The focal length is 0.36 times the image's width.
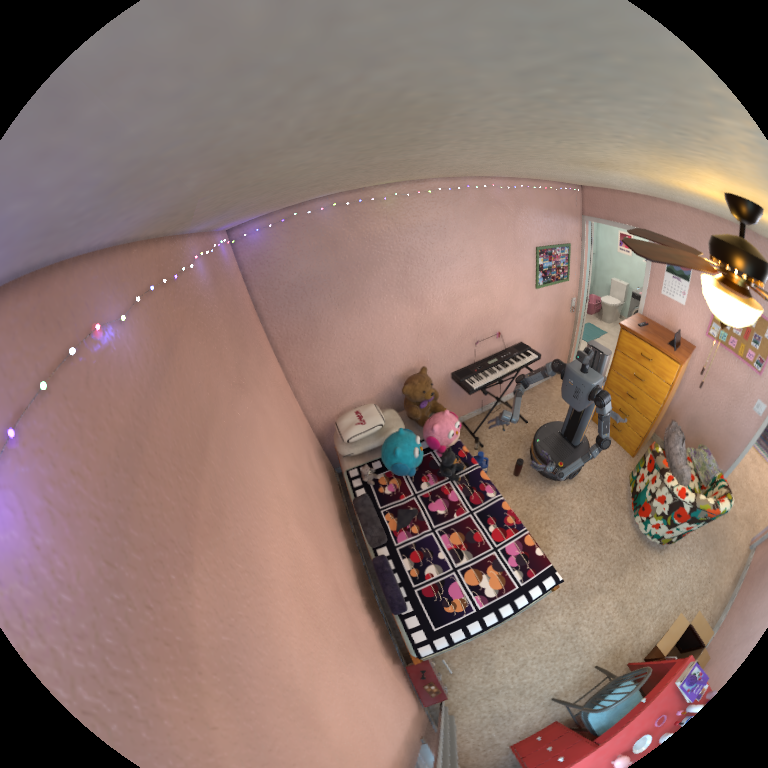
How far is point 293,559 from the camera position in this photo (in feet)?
2.50

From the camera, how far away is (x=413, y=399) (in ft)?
7.08

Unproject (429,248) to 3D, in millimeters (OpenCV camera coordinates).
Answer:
(335, -996, 1828)

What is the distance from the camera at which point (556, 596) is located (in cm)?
132.9

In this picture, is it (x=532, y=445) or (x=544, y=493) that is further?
(x=532, y=445)

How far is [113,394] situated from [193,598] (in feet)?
1.19

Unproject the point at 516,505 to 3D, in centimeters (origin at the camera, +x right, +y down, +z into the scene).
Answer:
(117.0, 107.3, 206.2)

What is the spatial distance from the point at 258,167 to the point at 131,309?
1.264 feet

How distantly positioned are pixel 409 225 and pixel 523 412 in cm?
235.6

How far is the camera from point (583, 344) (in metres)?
3.61

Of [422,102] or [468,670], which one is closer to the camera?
[422,102]

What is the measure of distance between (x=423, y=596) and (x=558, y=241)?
3205 mm

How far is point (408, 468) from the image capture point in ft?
5.92

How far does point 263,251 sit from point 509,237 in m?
1.95

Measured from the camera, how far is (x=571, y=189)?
1.83 meters

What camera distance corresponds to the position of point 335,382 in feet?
7.16

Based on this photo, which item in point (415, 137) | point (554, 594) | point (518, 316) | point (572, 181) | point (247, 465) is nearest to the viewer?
point (415, 137)

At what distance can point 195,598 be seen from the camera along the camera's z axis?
0.28 m

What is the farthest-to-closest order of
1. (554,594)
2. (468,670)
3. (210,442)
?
(554,594) > (468,670) > (210,442)

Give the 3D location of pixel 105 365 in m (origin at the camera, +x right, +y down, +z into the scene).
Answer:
(-0.464, -0.031, 0.287)

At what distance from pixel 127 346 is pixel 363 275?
1626 millimetres

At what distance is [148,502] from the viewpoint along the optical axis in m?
0.30

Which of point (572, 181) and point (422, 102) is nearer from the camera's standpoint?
point (422, 102)
